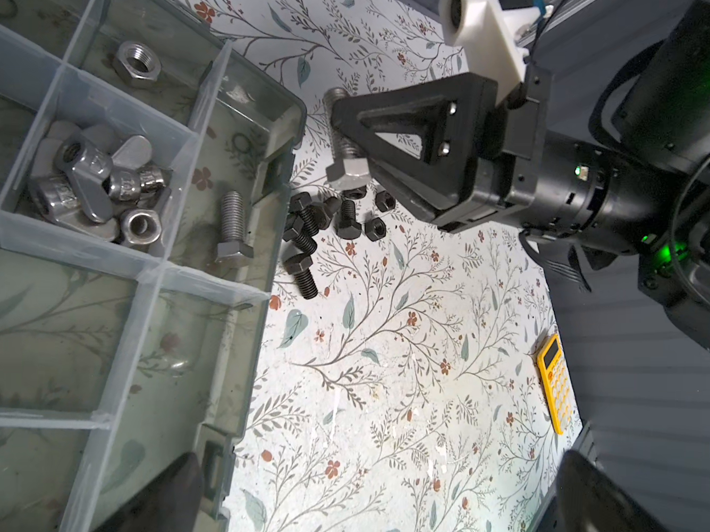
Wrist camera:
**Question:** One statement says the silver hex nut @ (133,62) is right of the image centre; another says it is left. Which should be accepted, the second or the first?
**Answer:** the second

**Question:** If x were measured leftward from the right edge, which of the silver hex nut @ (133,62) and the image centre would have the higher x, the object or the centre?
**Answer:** the object

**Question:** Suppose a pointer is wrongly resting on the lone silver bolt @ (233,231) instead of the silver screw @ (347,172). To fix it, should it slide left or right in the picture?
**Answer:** right

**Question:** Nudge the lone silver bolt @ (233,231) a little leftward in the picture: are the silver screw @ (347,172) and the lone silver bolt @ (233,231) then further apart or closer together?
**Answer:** further apart

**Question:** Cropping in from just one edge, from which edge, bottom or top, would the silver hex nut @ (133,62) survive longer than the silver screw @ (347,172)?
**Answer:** bottom

